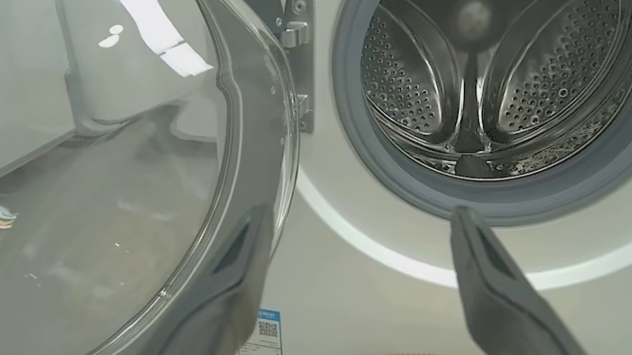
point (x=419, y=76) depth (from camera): 687 mm.
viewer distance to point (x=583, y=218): 471 mm.
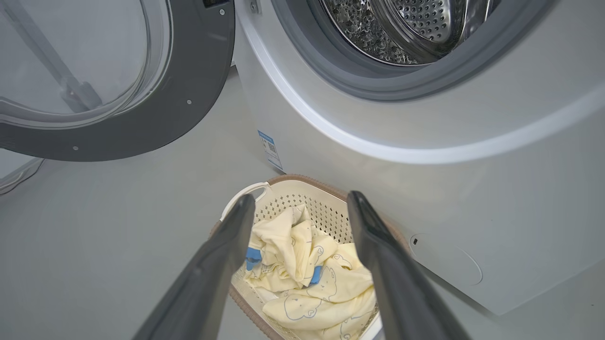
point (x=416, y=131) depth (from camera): 285 mm.
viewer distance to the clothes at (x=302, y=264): 373 mm.
